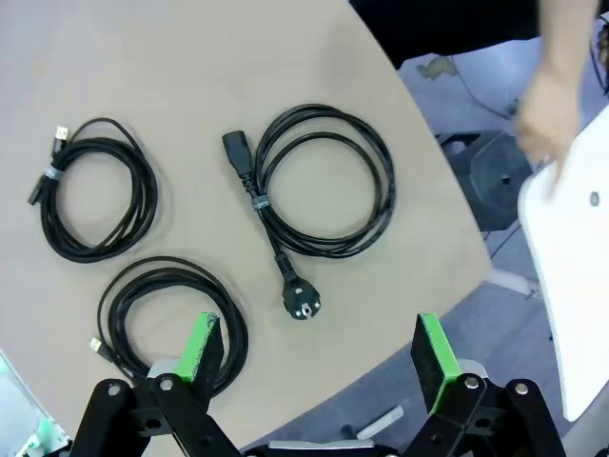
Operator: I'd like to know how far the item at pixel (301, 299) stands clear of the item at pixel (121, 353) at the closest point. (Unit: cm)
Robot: 4.4
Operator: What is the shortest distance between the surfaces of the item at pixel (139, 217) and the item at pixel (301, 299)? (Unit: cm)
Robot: 7.4
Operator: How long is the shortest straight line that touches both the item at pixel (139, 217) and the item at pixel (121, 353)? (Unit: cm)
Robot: 1.6
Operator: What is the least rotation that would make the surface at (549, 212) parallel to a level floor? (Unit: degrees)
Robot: 2
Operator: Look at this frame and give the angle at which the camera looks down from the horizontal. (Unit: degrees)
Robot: 79
